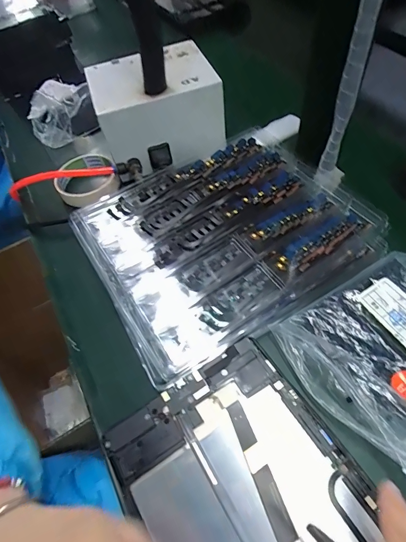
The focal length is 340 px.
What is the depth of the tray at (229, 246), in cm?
36.4
